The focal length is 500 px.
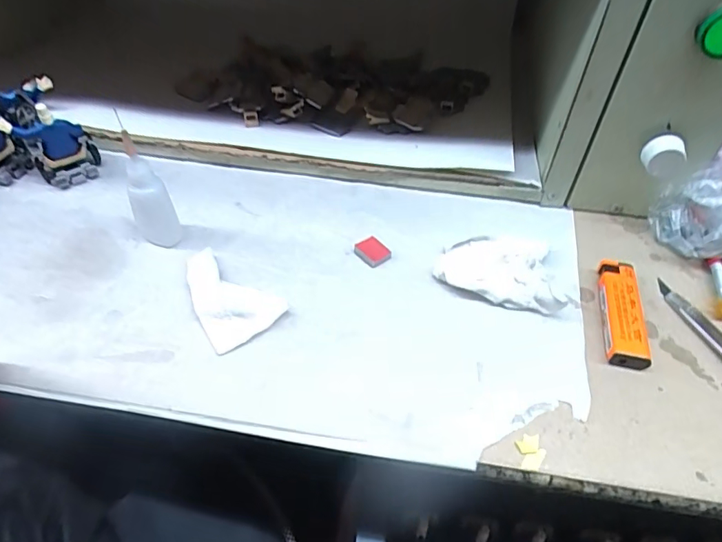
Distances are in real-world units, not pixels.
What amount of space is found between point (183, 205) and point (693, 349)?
0.373 m

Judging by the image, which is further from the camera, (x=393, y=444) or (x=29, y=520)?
(x=29, y=520)

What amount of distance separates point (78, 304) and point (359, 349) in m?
0.190

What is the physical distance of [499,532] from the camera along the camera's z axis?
42.0cm

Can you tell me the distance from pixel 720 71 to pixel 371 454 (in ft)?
1.002

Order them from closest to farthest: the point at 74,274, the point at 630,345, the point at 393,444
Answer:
the point at 393,444 → the point at 630,345 → the point at 74,274

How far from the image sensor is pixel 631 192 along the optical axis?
38.0 centimetres

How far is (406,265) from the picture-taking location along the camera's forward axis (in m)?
0.357

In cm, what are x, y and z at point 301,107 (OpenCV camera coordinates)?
(-5.4, -14.7, 44.7)

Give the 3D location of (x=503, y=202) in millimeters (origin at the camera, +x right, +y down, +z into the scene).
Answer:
(117, -56, 405)

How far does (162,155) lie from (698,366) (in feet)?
1.420

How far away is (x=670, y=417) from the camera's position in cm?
28.0

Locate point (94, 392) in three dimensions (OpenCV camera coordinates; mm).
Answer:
(-152, 70, 284)

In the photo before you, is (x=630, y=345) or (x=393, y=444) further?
(x=630, y=345)

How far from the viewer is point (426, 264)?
355 millimetres

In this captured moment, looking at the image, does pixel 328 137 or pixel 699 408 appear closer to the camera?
pixel 699 408

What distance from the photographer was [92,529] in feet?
1.175

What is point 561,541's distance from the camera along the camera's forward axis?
16.56 inches

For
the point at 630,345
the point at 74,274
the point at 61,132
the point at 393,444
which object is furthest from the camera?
the point at 61,132

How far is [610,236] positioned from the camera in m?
0.385

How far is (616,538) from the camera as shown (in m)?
0.415

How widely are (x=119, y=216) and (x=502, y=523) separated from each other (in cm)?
40.1

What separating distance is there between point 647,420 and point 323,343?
0.191 meters
